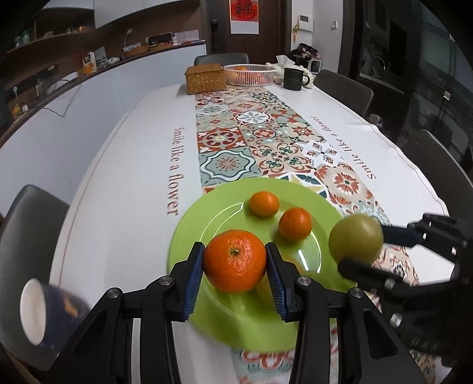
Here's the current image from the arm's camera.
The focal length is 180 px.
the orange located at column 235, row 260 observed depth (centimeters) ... 10
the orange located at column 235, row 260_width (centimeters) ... 4
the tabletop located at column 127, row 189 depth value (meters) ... 0.29
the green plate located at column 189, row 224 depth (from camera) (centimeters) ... 21
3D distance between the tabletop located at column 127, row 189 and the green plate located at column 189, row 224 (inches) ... 6
